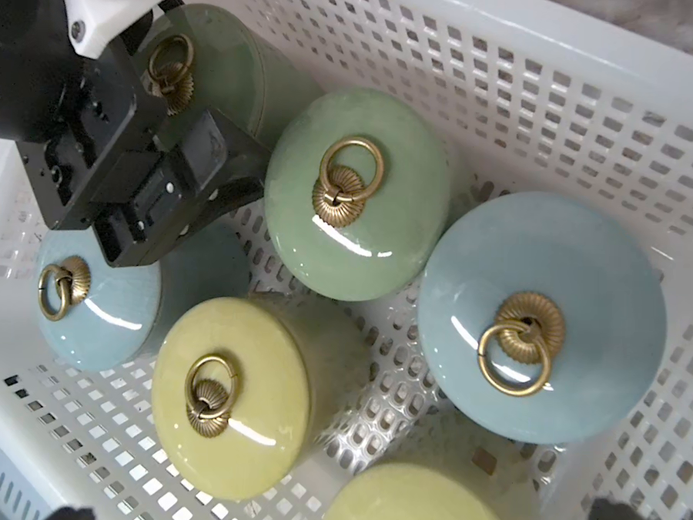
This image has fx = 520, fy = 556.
Is the green neighbour too wide to fit between gripper fingers that open to 16 centimeters? Return JSON.

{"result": false}

If the robot picked up the lid, which horizontal direction would it need to carry it to reach the green neighbour? Return JSON.

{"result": "right"}

In the image, is the lid down or up with respect to the green neighbour? Return JSON.

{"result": "up"}

